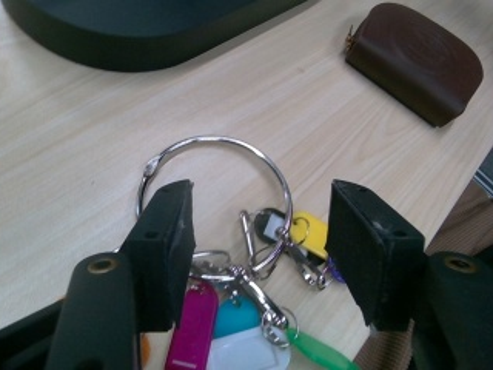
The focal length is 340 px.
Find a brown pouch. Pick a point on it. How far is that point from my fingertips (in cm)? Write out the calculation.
Where the fingertips would meet: at (258, 207), depth ≈ 11.4 cm
Brown pouch: at (402, 50), depth ≈ 26.1 cm
Forward = object depth - fingertip depth = 26.1 - 11.4 = 14.7 cm
Right of the fingertips ≈ 12.7 cm
Down from the fingertips ≈ -11.4 cm
Distance = √(forward² + right² + down²) = √(14.7² + 12.7² + (-11.4)²) = 22.5 cm
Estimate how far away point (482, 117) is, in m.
0.295
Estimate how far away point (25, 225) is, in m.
0.162
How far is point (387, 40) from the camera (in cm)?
26.2
